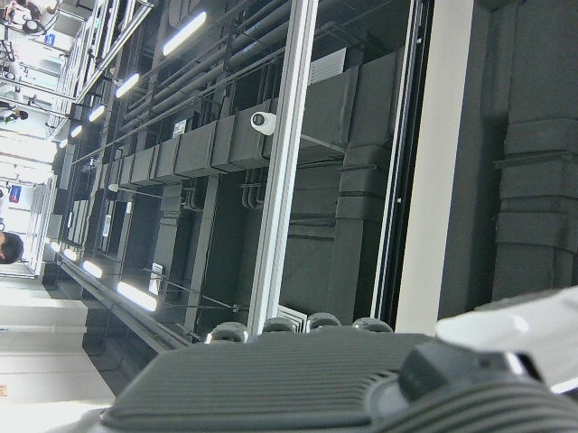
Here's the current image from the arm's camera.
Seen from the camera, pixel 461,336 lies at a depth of 8.7 centimetres.
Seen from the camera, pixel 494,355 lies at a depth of 8.1 centimetres.
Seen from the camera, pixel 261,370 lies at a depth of 9.9 centimetres.
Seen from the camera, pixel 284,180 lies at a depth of 102.6 centimetres.
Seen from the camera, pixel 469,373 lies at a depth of 7.8 centimetres.
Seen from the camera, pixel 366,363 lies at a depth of 10.1 centimetres.
